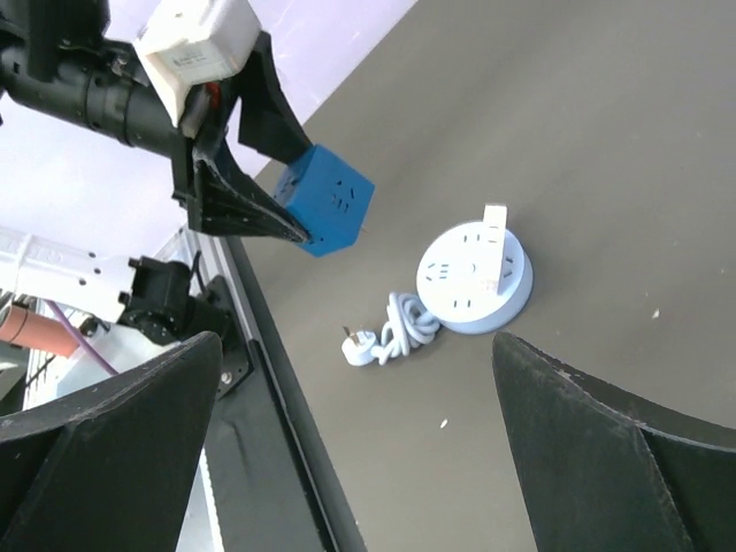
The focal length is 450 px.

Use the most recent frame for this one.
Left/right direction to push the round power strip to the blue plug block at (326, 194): left.
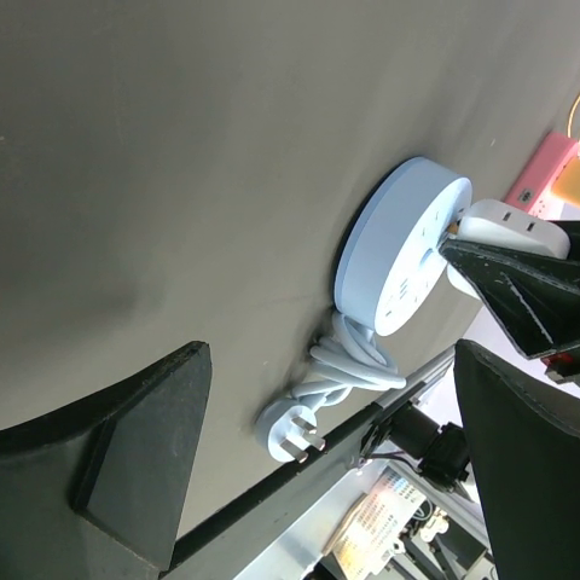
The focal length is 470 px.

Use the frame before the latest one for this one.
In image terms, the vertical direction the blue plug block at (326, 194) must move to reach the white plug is down.
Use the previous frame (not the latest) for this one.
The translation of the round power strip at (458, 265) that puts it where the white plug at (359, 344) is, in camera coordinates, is 4 inches left, 3 inches down and 1 inch forward.
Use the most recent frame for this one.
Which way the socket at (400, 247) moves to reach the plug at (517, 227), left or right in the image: right.
